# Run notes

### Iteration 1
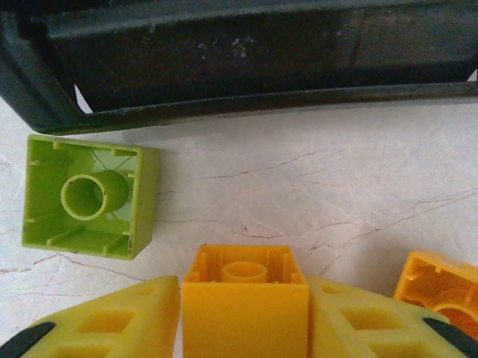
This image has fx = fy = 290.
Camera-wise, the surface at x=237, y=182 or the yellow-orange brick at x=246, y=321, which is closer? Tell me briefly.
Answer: Should be the yellow-orange brick at x=246, y=321.
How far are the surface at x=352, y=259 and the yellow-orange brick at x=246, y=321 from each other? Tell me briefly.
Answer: It comes to 50 mm.
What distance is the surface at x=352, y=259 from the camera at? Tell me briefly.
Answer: Depth: 102 mm.

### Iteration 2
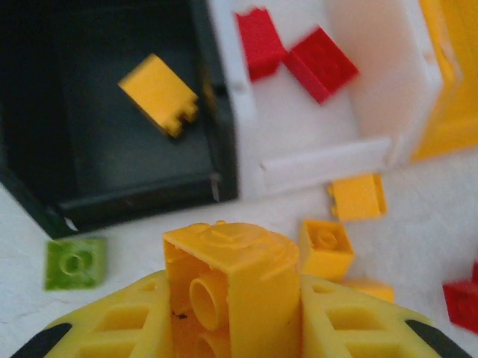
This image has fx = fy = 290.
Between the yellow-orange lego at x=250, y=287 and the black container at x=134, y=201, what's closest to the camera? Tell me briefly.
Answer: The yellow-orange lego.
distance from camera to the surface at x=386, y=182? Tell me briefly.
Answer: Estimated at 238 mm.
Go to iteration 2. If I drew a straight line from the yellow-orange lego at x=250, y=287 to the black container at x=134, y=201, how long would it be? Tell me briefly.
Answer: approx 131 mm
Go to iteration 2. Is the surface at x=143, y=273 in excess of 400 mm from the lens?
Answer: No
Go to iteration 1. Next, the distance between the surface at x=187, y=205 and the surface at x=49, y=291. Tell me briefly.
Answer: Straight line: 61 mm.
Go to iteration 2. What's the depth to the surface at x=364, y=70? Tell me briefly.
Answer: 214 mm from the camera.
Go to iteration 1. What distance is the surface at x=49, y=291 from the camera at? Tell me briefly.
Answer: It's 106 mm away.
